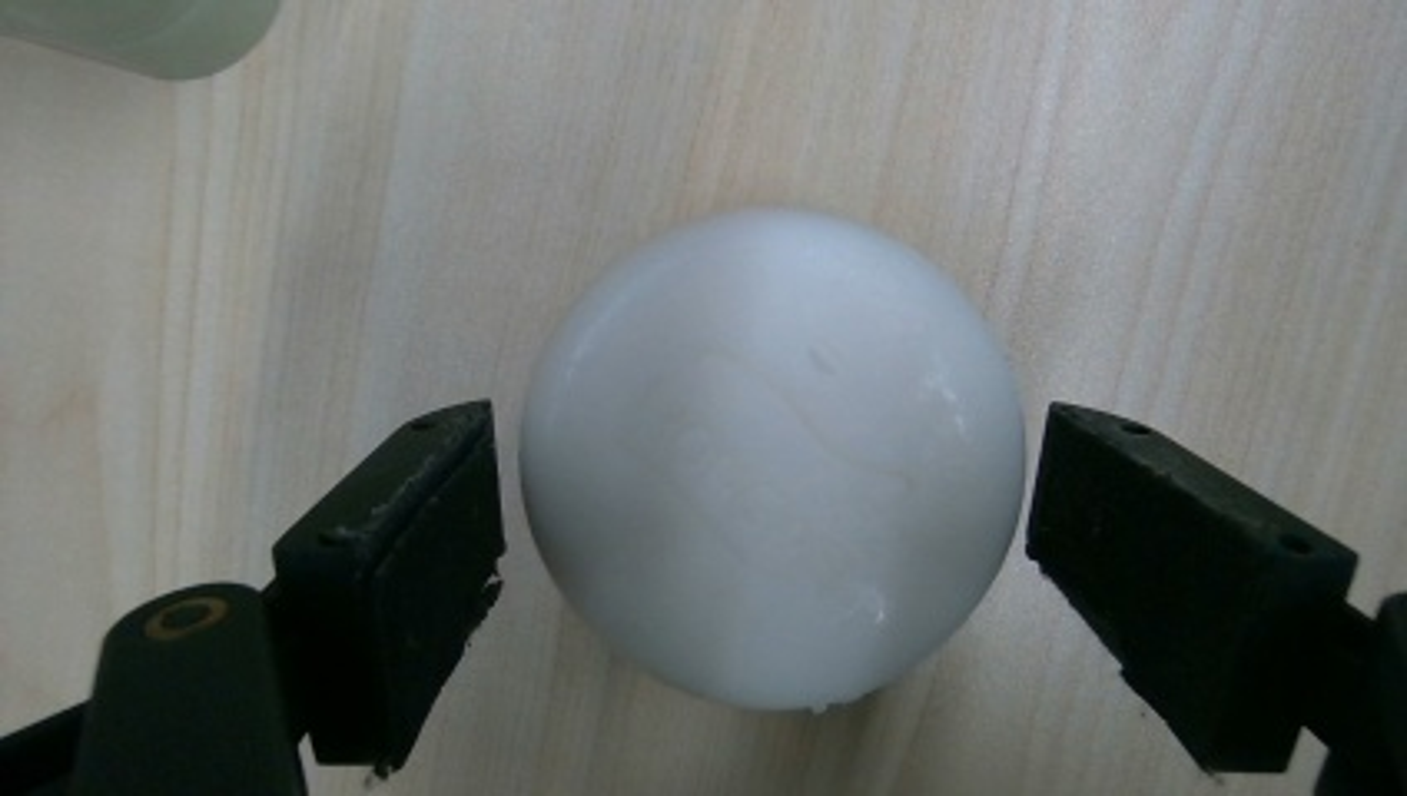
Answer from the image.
Measure the width of the round white soap bar at column 774, row 439 from the image.
Answer: 61 mm.
